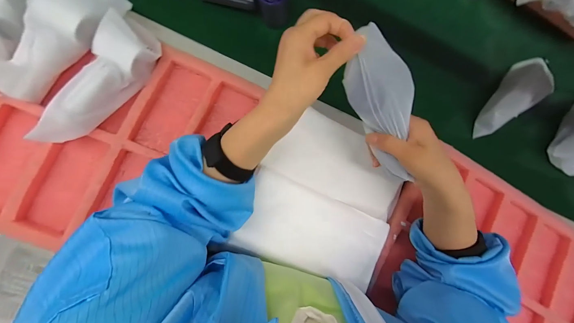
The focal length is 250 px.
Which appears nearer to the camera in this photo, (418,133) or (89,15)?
(418,133)

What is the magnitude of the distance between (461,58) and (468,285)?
16.89 inches

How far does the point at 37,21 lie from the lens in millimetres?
316

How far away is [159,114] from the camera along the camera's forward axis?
15.20 inches

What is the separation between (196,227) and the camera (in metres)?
0.28

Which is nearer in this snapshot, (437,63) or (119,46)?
(119,46)

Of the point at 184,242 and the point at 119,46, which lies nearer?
the point at 184,242

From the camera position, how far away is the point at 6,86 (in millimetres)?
316

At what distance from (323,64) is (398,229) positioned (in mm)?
309

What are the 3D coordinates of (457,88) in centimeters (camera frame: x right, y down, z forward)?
(35.1, -15.0, 51.1)

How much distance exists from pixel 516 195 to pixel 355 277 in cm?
35.1

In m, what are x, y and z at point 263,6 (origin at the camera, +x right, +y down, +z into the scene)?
(-0.039, -0.256, 0.411)

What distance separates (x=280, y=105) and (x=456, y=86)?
45.0 cm

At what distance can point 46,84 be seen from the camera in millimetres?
341

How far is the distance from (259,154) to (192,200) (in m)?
0.09

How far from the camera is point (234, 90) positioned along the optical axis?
0.40m

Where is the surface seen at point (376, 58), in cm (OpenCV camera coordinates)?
(9.7, -11.2, 27.0)

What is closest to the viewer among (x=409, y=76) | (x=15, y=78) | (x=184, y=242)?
(x=184, y=242)

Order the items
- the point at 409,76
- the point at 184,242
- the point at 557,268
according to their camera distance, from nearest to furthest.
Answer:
the point at 184,242 → the point at 409,76 → the point at 557,268

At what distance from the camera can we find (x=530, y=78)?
439 mm

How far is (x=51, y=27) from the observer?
320mm

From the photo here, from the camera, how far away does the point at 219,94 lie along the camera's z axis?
1.304 feet

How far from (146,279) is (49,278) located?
0.07 m
